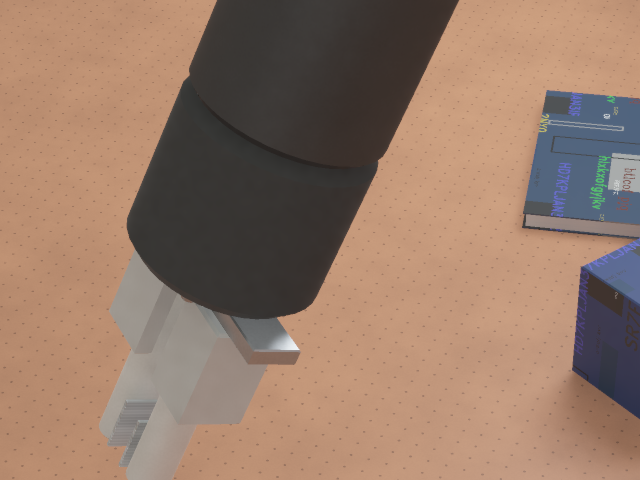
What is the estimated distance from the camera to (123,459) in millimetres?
638

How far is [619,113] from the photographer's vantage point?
1.265 m

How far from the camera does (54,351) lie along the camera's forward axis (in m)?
1.078

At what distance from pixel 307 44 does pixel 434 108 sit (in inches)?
30.06

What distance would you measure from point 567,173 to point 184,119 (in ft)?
2.185

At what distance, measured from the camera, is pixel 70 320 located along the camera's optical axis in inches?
43.39

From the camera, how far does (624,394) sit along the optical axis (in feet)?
3.366

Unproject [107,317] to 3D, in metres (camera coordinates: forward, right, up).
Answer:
(1.104, -0.125, -0.046)

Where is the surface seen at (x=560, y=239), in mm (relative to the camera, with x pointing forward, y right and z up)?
(1165, 149, 0)

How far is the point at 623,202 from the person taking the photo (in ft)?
3.861

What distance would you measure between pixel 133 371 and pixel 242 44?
0.463 feet

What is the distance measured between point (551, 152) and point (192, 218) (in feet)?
2.244

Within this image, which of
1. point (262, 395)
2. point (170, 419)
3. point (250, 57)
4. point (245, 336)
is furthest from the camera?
point (262, 395)

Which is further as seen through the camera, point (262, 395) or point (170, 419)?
point (262, 395)

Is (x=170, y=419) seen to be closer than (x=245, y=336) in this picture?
No

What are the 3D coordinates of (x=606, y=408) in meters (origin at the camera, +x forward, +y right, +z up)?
(1.032, 0.157, -0.092)

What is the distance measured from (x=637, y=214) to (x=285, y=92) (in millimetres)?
655

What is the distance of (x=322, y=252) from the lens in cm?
58.3

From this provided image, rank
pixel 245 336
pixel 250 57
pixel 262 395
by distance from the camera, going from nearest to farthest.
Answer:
pixel 250 57
pixel 245 336
pixel 262 395

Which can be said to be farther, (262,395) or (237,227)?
(262,395)

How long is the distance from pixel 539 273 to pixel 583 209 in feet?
0.201

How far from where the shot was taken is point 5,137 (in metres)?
1.270

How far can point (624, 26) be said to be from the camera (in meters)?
1.389
